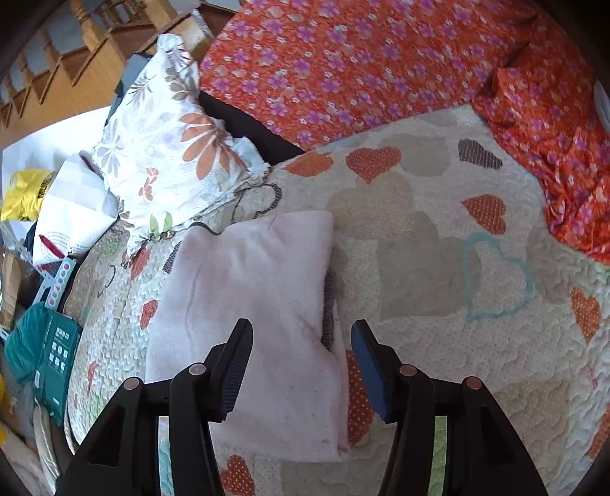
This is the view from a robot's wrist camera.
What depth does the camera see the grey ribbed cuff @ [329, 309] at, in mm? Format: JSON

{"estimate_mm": 196}

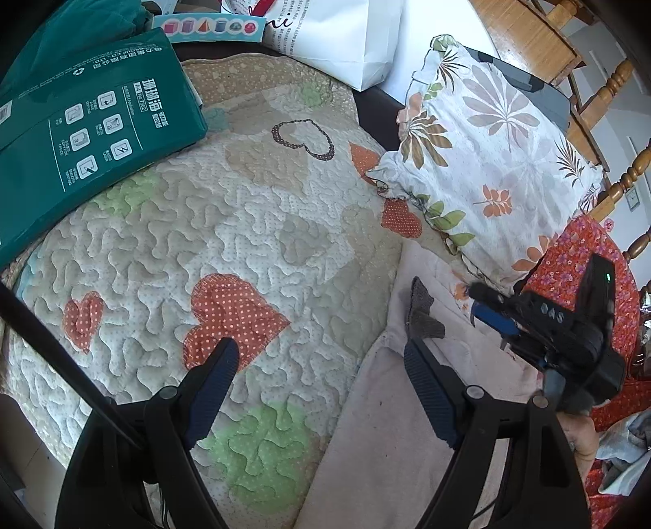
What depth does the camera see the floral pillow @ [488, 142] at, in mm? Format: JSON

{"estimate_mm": 339}

